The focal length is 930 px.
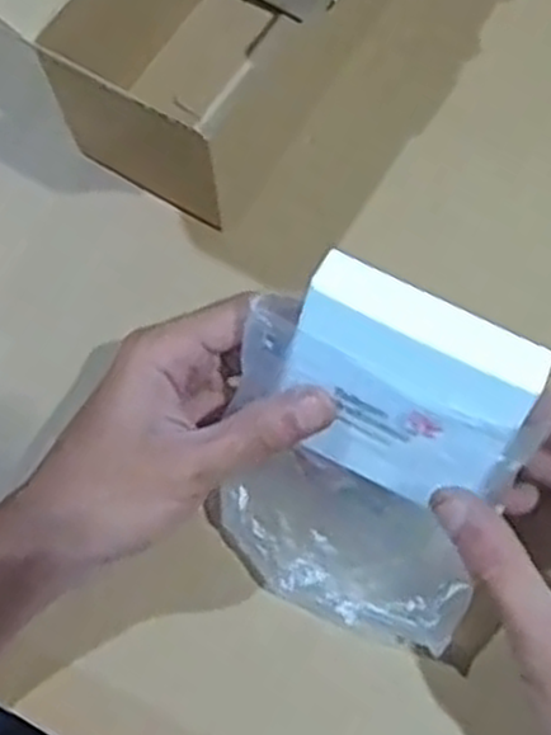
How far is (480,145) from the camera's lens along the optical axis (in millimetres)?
463

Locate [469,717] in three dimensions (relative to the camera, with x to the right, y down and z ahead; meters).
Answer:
(0.080, 0.141, 0.405)

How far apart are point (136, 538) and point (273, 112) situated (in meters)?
0.233

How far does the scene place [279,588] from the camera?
1.304ft

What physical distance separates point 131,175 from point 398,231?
0.134 meters

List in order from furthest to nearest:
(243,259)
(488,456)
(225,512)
(243,259) > (225,512) > (488,456)

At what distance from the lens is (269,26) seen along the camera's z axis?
1.584ft

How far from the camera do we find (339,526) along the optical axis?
15.40 inches

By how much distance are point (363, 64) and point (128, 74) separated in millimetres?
126

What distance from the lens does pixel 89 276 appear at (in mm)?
461

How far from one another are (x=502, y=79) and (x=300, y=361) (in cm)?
22.4

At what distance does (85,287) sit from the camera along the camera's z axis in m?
0.460

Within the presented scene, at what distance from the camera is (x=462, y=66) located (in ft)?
1.575

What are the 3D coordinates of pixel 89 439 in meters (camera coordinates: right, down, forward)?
(-0.070, 0.026, 0.363)

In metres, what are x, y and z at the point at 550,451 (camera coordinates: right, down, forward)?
(0.111, 0.033, 0.381)

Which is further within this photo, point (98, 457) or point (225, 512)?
point (225, 512)

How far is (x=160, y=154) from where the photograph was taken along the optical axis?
16.88 inches

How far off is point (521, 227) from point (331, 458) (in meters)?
0.164

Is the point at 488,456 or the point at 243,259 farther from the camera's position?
the point at 243,259

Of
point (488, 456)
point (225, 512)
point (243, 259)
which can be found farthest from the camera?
point (243, 259)

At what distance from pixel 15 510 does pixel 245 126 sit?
0.729 ft

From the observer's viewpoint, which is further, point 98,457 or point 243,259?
point 243,259

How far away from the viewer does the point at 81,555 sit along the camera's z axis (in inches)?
14.24
